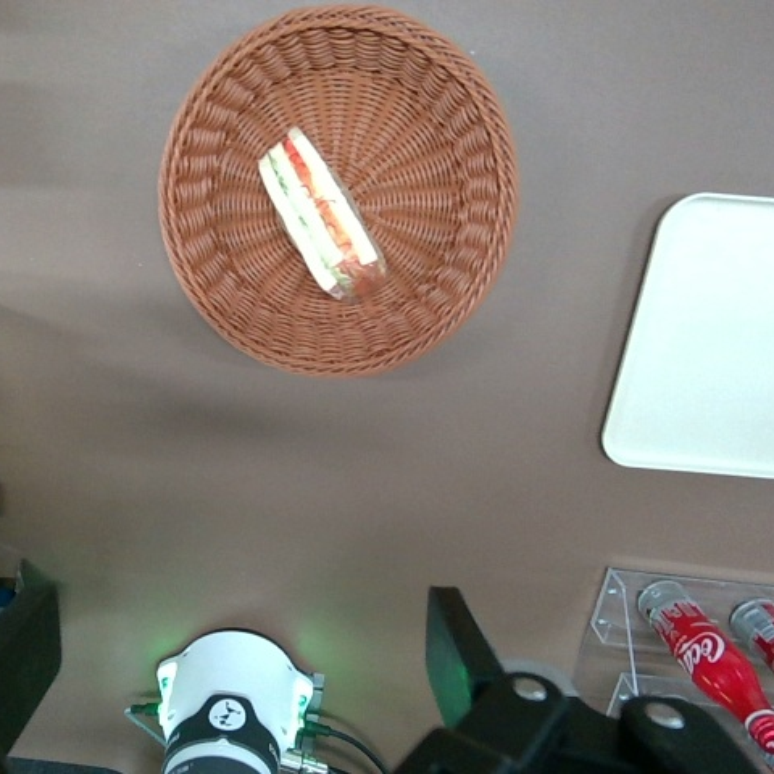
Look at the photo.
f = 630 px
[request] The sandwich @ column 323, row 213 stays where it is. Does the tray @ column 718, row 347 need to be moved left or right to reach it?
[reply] left
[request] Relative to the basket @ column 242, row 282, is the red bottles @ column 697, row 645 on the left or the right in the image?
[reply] right
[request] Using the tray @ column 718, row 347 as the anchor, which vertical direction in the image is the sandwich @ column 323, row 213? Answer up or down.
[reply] up
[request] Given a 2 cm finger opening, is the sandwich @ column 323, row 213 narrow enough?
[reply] Nope.
